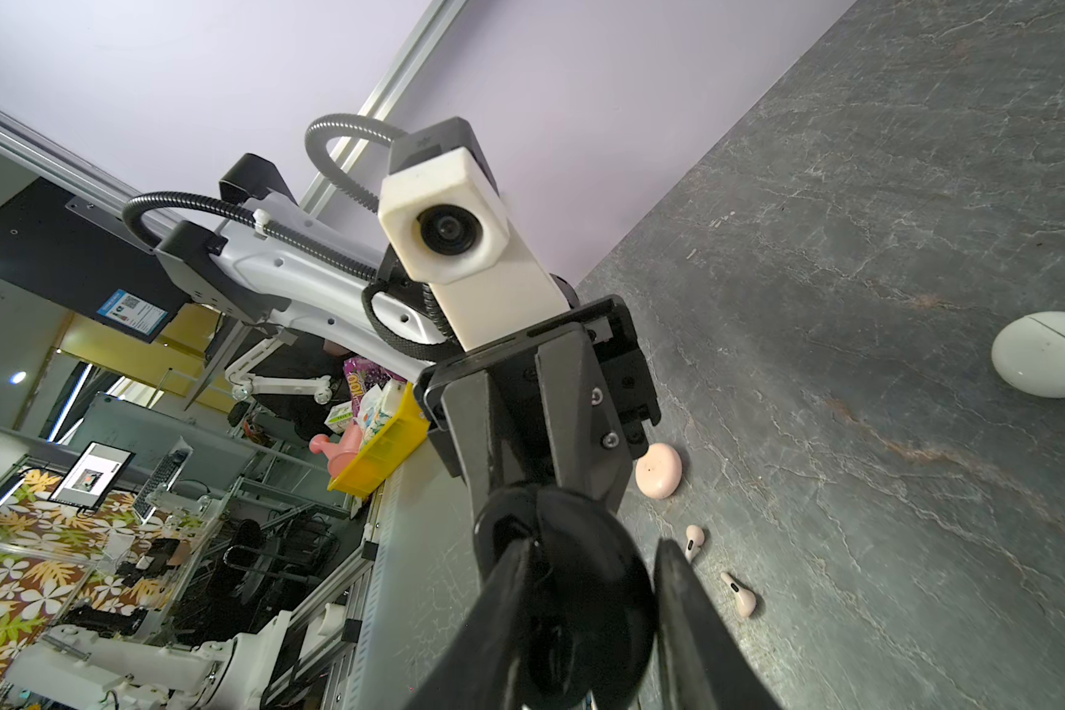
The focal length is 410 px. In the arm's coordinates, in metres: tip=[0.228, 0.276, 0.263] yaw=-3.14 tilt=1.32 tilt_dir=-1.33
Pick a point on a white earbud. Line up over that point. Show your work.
White earbud: at (746, 598)
Spot straight below the gripper: (590, 567)
Offset right in the image ≈ -0.075 m (as if seen from straight overhead; perspective puts the point's pixel right of the landing spot)
Offset up in the image ≈ 0.049 m (as if seen from straight overhead; perspective puts the point's pixel below the landing spot)
Image right, in the arm's axes = (cos(yaw), sin(yaw)) = (cos(-3.14), sin(-3.14)) = (-1.000, -0.002)
Image up, in the arm's axes = (-sin(yaw), cos(yaw)) = (0.002, -1.000)
Move = offset right × image right + offset up × image up = -0.075 × (-1.000, -0.002) + 0.049 × (0.002, -1.000) = (0.075, -0.049) m
New position = tip + move = (0.228, 0.276) + (0.075, -0.049) = (0.303, 0.227) m
Length of the move = √(0.075² + (-0.049)²) = 0.090 m
Already lined up (within 0.02 m)? 0.090 ≥ 0.02, so no
